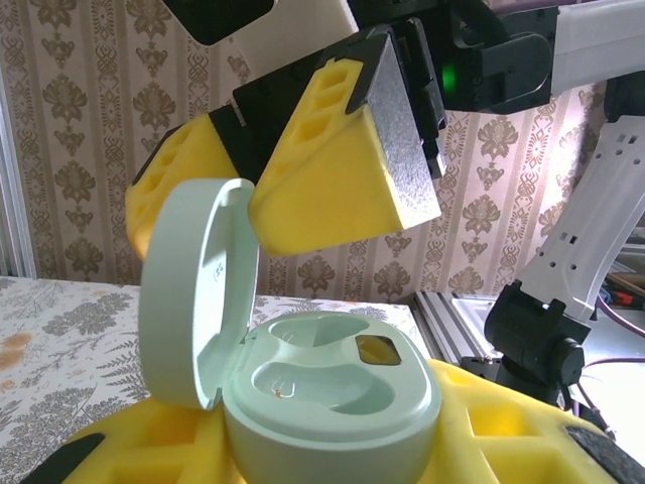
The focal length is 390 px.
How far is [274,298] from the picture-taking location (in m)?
0.664

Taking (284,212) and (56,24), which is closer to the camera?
(284,212)

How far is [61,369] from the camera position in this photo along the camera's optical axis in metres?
0.453

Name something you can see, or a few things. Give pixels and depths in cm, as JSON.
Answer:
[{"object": "charging case", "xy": [338, 398], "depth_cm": 6.6}]

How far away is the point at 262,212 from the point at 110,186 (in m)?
0.685

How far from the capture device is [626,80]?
36.5 centimetres

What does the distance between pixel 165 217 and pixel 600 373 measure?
2.143ft

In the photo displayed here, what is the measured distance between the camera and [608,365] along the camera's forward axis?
0.561 metres

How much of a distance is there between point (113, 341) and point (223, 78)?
419 millimetres

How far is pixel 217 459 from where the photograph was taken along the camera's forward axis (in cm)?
5.8

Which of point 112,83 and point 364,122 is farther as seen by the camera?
point 112,83

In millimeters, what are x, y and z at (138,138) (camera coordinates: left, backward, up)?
(309, -643, 171)

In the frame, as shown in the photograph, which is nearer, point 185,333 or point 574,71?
point 185,333

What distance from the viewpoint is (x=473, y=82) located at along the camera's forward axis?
213 mm

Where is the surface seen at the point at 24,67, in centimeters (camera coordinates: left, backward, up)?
(47.0, -60.7, 27.4)

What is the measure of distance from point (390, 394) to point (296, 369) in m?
0.017

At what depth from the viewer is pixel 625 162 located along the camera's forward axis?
0.356m

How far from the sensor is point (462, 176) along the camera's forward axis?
26.38 inches
